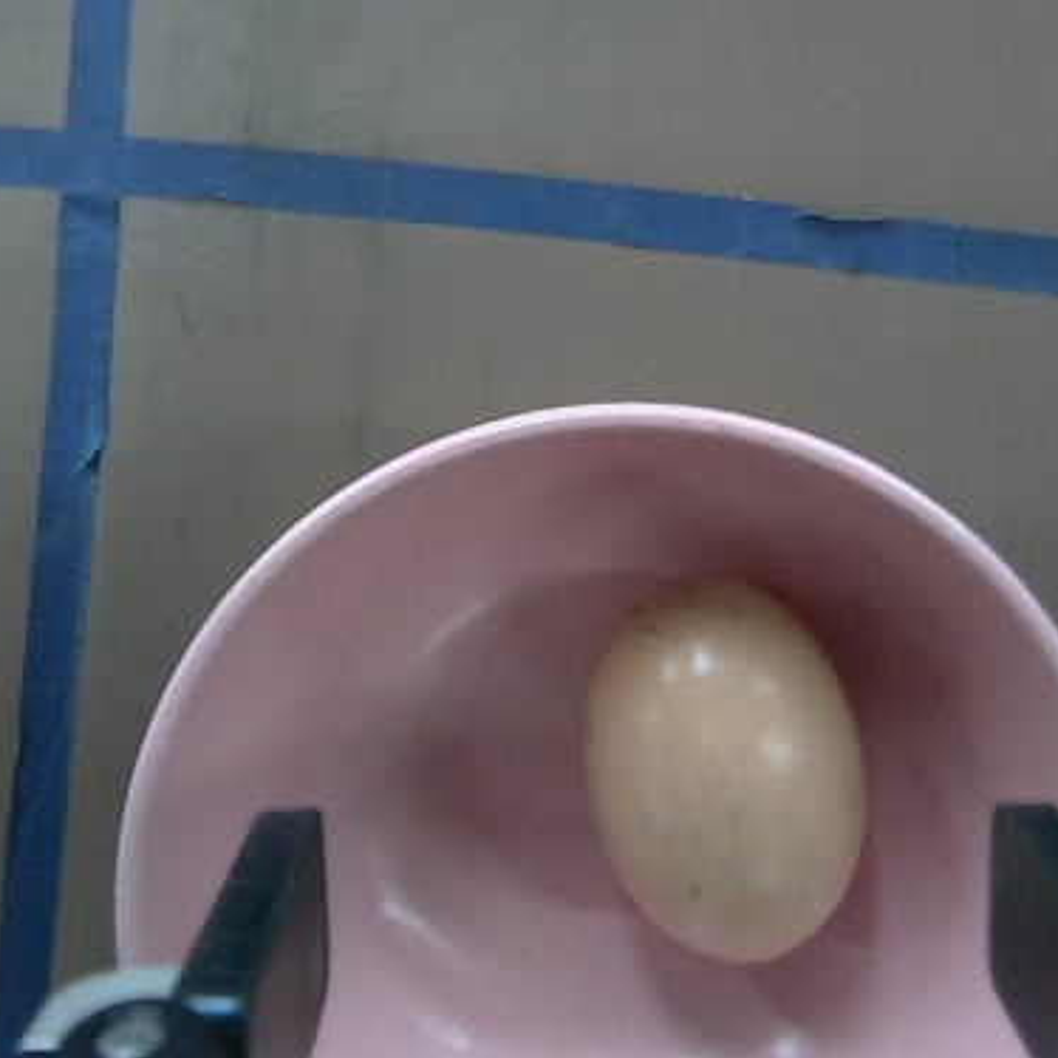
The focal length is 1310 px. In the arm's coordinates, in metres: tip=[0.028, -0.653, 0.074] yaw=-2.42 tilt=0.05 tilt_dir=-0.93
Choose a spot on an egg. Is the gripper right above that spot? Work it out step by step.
Egg: pixel (728, 768)
Spot straight below the gripper: (633, 762)
Offset right in the picture ≈ 0.013 m
Offset up in the picture ≈ 0.000 m
Picture right, in the arm's axes = (cos(yaw), sin(yaw)) = (cos(-2.42), sin(-2.42)) = (-0.751, -0.661)
Picture up, in the arm's axes = (-sin(yaw), cos(yaw)) = (0.661, -0.751)
Move = offset right * picture right + offset up * picture up = 0.013 * (-0.751, -0.661) + 0.000 * (0.661, -0.751) = (-0.010, -0.009) m
Target = tip + move = (0.028, -0.653) + (-0.010, -0.009) = (0.018, -0.662) m
Length of the move = sqrt((-0.010)^2 + (-0.009)^2) = 0.013 m
Lined up (within 0.02 m)? 0.013 < 0.02, so yes
